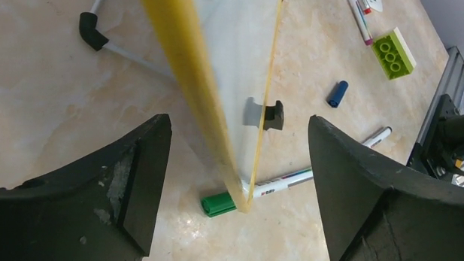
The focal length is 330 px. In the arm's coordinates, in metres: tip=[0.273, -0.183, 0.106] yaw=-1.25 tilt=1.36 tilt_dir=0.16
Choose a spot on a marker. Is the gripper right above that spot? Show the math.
Marker: at (216, 204)
Going straight down, the gripper lands at: (155, 158)
Error right in the image ≈ 0.046 m
Error up in the image ≈ -0.028 m
Image right, in the arm's axes = (cos(yaw), sin(yaw)) = (cos(-1.25), sin(-1.25)) = (0.315, -0.949)
Image up, in the arm's axes = (-sin(yaw), cos(yaw)) = (0.949, 0.315)
Move = error right × image right + error up × image up = 0.046 × (0.315, -0.949) + (-0.028) × (0.949, 0.315) = (-0.012, -0.052) m
Goal = tip + move = (0.273, -0.183) + (-0.012, -0.052) = (0.261, -0.235) m
Length of the move = √((-0.012)² + (-0.052)²) = 0.053 m
Lined up (within 0.02 m)? 0.053 ≥ 0.02, so no
